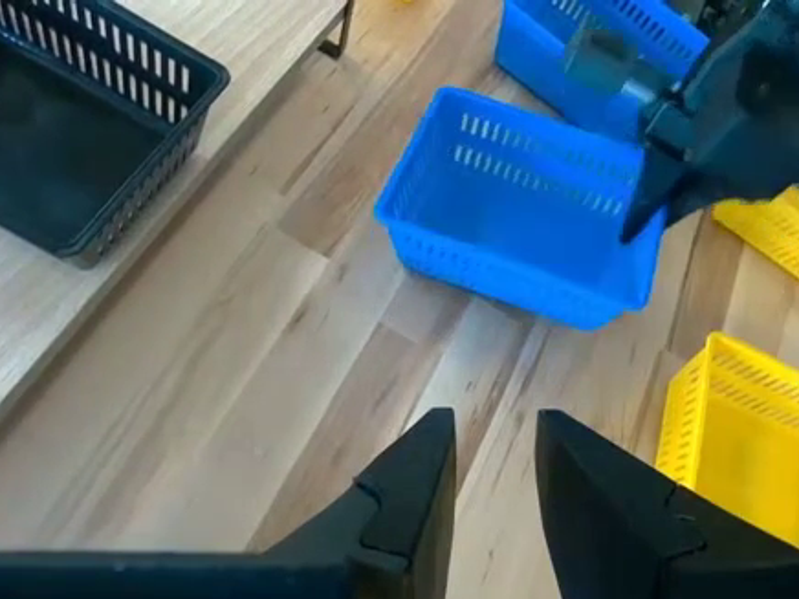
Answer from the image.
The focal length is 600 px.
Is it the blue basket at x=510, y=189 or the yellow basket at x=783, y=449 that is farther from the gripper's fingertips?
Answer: the yellow basket
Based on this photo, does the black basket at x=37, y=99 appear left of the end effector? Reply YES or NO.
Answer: YES
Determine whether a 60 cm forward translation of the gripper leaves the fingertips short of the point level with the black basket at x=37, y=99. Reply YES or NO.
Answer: NO
